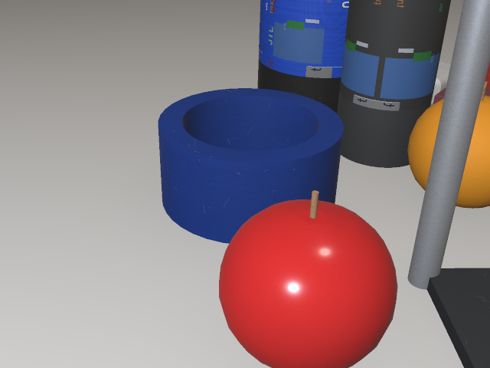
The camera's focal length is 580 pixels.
Seen from the camera, point [460, 6] lies further off than point [213, 225] by about 20 inches.
Looking through the camera, point [421, 4] is about 13 inches away.
The distance from the camera to point [476, 283] is 11 inches.
Measured from the camera, point [206, 278] is 11 inches away.
Point [197, 144] has a depth from the camera of 12 inches.
Along the camera's viewing axis, point [321, 83] is 16 inches out.
